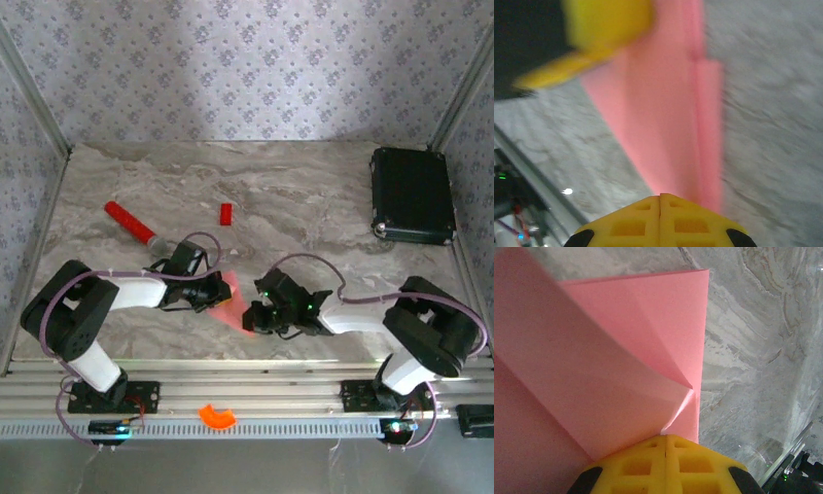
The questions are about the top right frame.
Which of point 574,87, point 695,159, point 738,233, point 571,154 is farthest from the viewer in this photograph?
point 571,154

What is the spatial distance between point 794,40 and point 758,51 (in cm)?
1.0

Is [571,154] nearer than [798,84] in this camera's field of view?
No

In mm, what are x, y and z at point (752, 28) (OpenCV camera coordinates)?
(31, -31, 70)

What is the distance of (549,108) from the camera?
19.2cm

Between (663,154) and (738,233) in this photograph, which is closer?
(738,233)

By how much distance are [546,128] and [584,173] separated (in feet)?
0.233

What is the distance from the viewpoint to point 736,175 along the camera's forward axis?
0.084 m

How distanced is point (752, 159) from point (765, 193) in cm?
1.3

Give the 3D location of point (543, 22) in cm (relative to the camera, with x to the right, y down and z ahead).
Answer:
(-3.7, -3.2, 6.8)

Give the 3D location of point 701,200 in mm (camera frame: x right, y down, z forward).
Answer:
(17, 30, 84)

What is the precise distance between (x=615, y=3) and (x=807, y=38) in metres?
0.064

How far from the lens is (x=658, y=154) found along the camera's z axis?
4.37 inches

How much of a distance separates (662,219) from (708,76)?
55 millimetres

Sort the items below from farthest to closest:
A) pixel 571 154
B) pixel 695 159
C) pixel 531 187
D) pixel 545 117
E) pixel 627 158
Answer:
pixel 531 187 > pixel 545 117 > pixel 571 154 > pixel 627 158 > pixel 695 159

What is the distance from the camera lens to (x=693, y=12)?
0.083 meters

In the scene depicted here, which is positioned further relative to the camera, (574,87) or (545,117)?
(545,117)

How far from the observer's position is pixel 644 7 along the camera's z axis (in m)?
0.088

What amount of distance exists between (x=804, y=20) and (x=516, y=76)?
89 mm

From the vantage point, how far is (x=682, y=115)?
96 mm

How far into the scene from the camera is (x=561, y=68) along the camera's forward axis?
0.280 ft

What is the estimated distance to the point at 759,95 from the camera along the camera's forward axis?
73mm

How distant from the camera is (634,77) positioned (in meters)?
0.112
